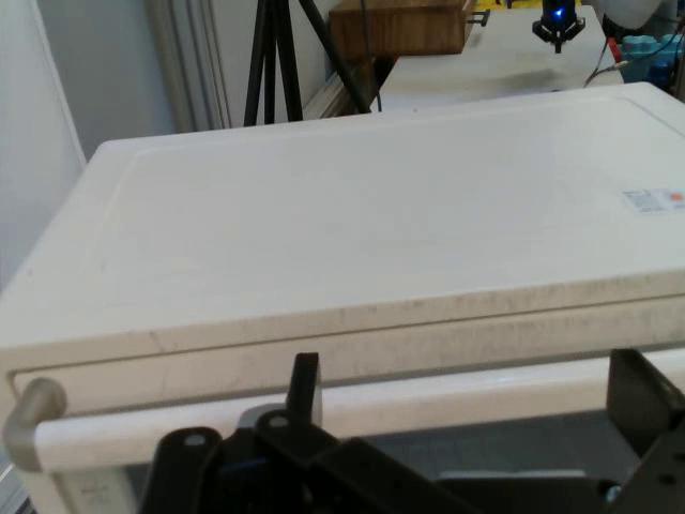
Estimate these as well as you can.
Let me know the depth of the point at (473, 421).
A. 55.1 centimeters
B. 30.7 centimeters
B

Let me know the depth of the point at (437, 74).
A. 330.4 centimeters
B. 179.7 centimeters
B

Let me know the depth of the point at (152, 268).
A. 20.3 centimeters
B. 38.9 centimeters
B

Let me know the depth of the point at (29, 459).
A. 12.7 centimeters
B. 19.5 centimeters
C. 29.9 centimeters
C

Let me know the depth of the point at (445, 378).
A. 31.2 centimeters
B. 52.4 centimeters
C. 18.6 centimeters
A

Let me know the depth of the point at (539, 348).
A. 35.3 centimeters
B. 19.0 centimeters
A

